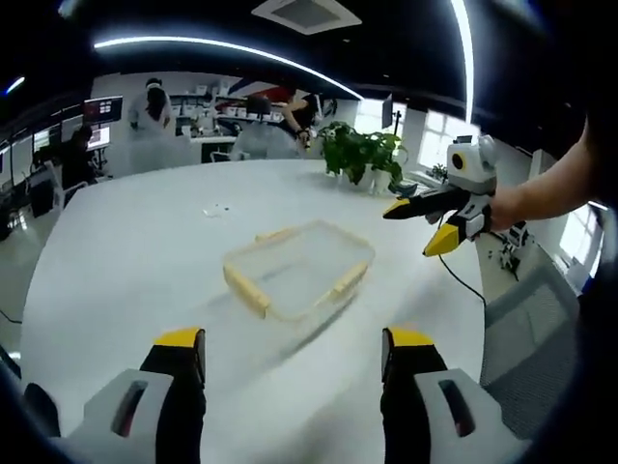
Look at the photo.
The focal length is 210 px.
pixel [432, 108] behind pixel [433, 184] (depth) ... 39.0 inches
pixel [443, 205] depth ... 10.5 inches
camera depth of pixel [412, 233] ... 20.4 inches
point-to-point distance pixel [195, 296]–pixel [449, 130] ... 237.0 inches
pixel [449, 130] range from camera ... 149.1 inches
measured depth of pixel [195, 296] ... 8.9 inches
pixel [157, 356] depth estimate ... 2.5 inches
